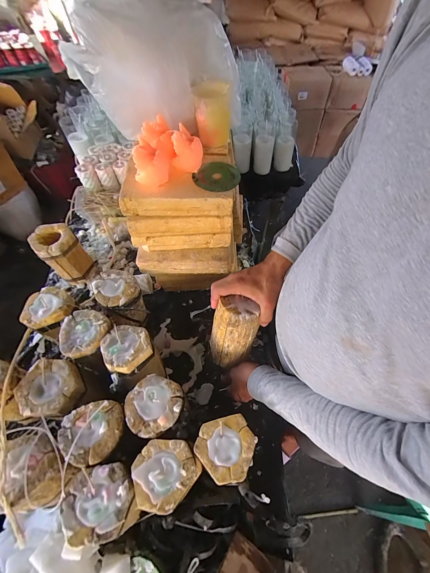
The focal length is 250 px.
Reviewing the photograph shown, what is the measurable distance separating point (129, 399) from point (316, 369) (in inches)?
12.15

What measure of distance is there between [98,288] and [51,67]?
1841mm

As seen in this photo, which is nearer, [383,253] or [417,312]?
[417,312]

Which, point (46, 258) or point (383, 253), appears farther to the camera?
point (46, 258)

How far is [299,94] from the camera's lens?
1.925 m

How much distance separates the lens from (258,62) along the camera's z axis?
1.225 meters

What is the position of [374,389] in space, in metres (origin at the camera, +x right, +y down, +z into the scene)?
(0.163, 0.106, 0.231)

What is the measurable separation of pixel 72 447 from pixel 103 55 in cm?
59.4

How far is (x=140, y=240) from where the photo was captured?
21.22 inches

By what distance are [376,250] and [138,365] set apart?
1.354ft

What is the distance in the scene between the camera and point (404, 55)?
7.60 inches

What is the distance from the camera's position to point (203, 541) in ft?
1.264

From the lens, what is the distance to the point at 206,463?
36.3 cm

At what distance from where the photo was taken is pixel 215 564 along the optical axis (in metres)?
0.370

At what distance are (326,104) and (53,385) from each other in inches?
99.46

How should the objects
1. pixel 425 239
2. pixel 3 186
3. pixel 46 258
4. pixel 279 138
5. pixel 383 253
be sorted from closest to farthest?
pixel 425 239 → pixel 383 253 → pixel 46 258 → pixel 279 138 → pixel 3 186

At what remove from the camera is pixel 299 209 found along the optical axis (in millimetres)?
452

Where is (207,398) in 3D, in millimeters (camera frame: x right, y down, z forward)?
(-13, 255, 549)

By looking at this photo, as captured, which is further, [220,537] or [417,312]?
[220,537]

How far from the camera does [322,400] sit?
34.6 centimetres

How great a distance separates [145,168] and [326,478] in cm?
129.3

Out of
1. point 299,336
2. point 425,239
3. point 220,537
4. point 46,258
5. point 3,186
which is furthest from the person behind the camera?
point 3,186

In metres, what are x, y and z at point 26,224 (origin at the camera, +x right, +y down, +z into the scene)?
(-1.211, -0.397, 1.770)
